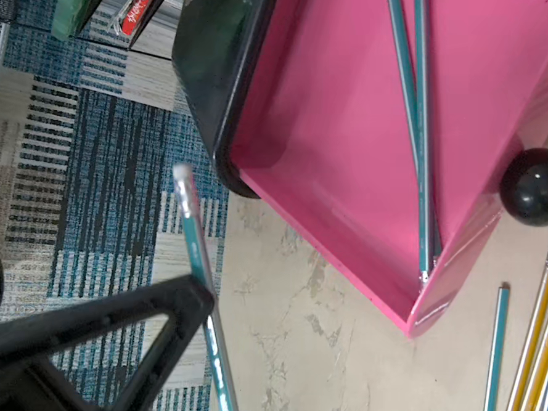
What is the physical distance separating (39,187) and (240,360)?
0.409 metres

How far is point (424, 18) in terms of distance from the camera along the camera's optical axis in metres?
0.206

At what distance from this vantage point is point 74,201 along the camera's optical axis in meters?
0.767

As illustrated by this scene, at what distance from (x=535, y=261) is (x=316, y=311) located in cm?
28.1

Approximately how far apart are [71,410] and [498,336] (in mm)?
248

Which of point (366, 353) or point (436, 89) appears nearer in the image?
point (436, 89)

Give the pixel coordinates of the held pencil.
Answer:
(214, 350)

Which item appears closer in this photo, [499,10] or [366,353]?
[499,10]

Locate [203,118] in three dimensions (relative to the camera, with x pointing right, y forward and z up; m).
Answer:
(-0.044, 0.298, 0.055)

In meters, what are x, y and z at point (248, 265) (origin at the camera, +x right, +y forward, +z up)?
(-0.033, 0.681, -0.089)

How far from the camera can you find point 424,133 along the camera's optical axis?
20.7 centimetres

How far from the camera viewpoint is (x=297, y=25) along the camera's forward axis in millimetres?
280

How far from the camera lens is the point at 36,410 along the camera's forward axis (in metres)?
0.147

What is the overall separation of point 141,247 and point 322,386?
0.458m

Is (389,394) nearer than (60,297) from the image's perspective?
Yes

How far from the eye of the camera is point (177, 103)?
847mm

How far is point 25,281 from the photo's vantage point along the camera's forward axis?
733mm

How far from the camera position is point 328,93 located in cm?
26.5
